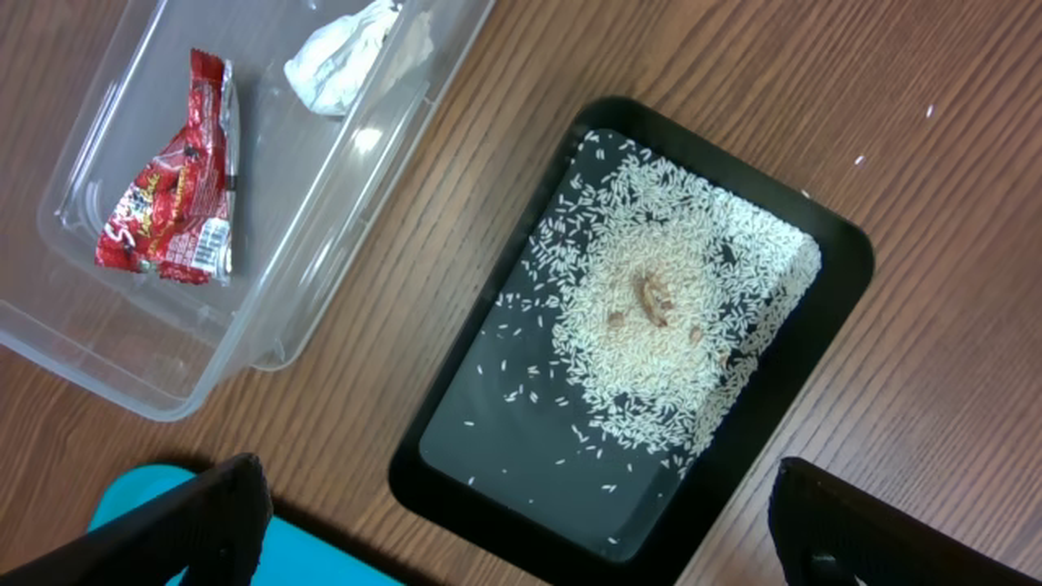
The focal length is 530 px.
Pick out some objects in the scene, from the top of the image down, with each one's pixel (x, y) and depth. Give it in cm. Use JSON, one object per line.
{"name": "crumpled white tissue", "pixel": [329, 72], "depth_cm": 28.5}
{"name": "clear plastic container", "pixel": [313, 186], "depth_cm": 23.4}
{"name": "red snack wrapper", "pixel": [173, 222], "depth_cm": 30.3}
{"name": "white rice", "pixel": [731, 271], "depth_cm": 32.9}
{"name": "black tray", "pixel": [648, 536], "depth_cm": 35.6}

